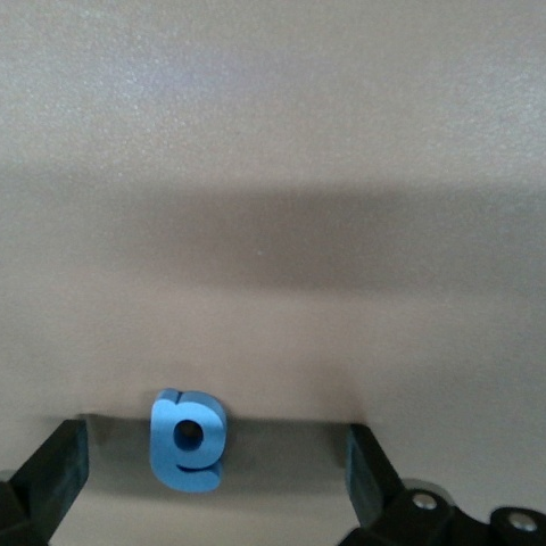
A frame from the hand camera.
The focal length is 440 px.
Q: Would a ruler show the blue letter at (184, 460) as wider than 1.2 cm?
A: Yes.
